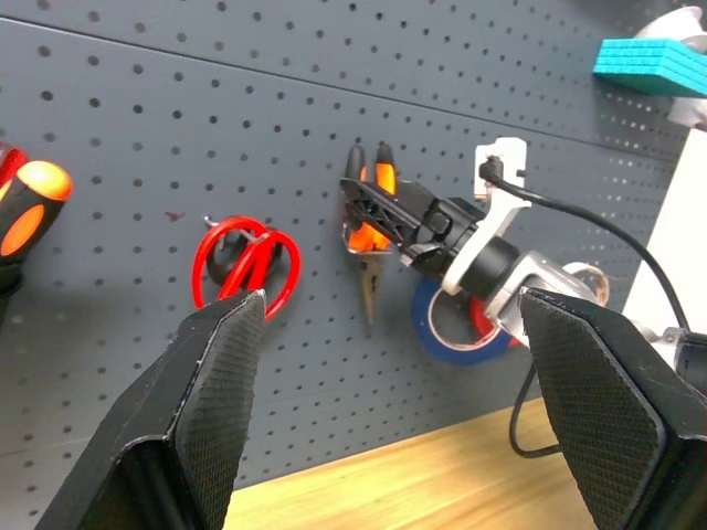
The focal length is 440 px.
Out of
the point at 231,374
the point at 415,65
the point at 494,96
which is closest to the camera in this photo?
the point at 231,374

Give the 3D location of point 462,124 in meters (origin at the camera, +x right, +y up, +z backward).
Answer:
(0.110, 0.142, -0.434)

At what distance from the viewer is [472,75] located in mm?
421

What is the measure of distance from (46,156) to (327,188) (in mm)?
202

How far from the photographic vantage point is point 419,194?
1.100 feet

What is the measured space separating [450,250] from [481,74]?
215 mm

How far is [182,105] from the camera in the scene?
30.3cm

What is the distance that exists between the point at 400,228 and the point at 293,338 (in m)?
0.162

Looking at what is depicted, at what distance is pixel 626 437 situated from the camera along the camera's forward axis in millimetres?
66

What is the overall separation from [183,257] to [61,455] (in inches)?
7.58

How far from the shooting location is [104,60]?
27.3 cm

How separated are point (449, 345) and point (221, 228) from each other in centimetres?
32.3

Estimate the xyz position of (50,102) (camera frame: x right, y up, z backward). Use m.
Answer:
(-0.185, 0.101, -0.267)

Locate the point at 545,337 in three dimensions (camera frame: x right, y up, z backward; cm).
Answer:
(4.2, -1.6, -9.5)

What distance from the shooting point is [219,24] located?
297mm

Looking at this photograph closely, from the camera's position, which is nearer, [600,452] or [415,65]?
[600,452]

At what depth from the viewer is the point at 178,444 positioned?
0.198 feet

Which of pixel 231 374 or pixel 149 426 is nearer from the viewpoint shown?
pixel 149 426

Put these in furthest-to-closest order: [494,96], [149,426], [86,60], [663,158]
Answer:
1. [663,158]
2. [494,96]
3. [86,60]
4. [149,426]

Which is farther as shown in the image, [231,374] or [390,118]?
[390,118]

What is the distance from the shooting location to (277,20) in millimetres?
315

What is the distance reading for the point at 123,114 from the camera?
0.944 feet

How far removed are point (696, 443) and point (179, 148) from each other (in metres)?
0.323
